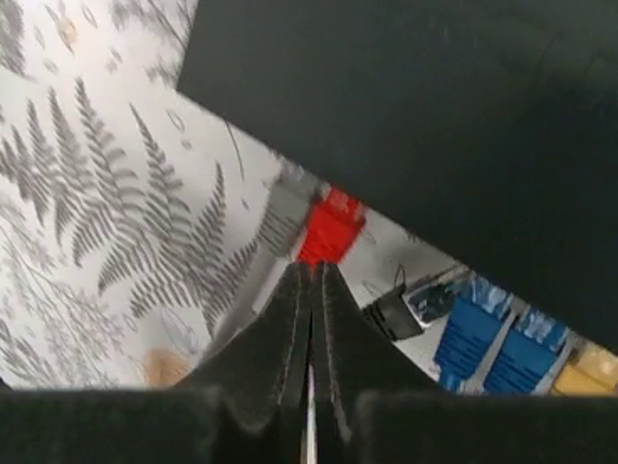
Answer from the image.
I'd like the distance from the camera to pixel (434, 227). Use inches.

6.2 in, roughly.

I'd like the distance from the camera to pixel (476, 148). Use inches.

5.7 in, roughly.

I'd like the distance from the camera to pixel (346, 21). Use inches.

6.0 in, roughly.

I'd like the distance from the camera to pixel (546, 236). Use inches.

5.6 in, roughly.

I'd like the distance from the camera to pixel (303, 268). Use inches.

5.6 in, roughly.

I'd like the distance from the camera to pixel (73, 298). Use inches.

12.6 in, roughly.

